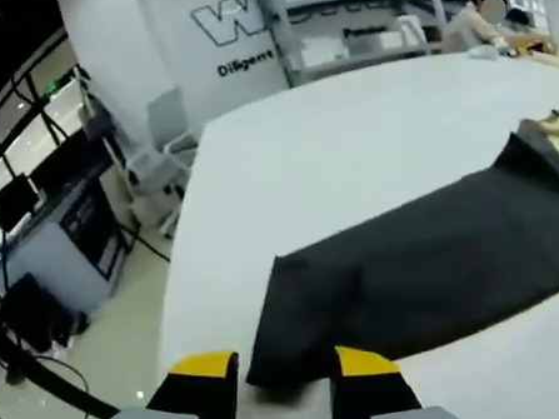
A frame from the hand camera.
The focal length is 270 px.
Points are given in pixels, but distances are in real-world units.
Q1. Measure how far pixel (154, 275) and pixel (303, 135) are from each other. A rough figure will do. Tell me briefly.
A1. approx 64 in

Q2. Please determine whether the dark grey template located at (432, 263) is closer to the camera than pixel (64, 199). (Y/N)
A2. Y.

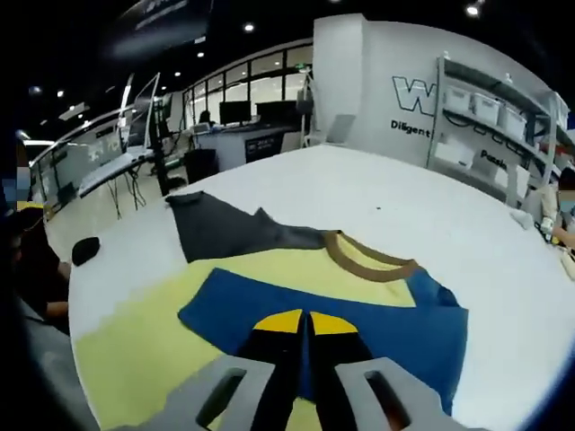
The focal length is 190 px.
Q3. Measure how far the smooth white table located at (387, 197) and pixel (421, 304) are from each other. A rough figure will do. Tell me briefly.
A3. approx 12 in

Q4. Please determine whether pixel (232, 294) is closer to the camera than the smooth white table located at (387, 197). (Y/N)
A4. Y.

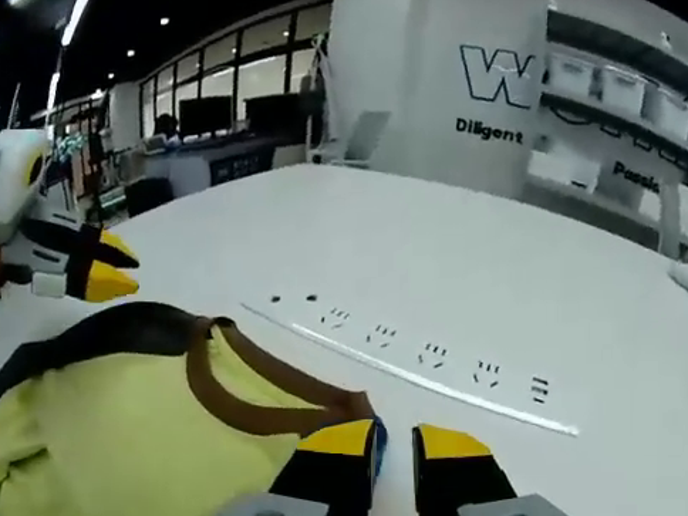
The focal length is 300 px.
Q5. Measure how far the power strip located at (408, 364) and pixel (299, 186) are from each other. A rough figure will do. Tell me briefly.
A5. approx 21 in

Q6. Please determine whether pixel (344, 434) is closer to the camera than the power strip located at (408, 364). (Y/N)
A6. Y.

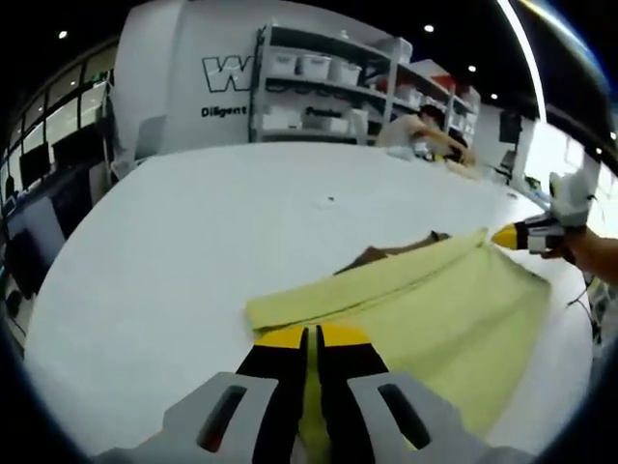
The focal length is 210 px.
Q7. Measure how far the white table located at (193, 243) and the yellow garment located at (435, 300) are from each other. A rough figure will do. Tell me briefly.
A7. approx 10 in

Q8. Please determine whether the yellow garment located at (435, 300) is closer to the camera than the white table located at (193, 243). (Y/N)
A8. Y.

